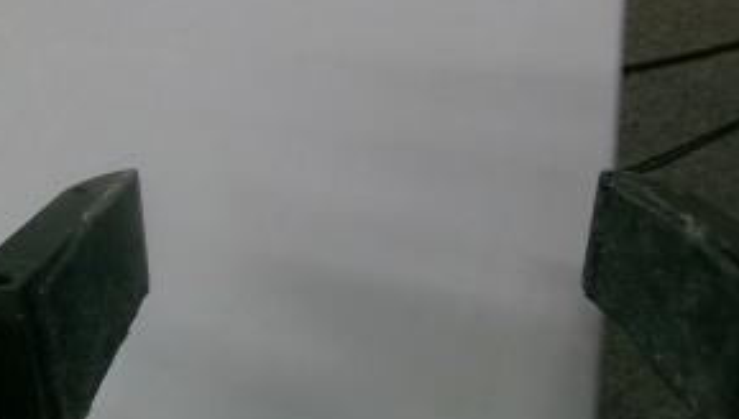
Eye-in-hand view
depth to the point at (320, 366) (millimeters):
115
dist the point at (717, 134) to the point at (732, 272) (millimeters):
927
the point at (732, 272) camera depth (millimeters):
69
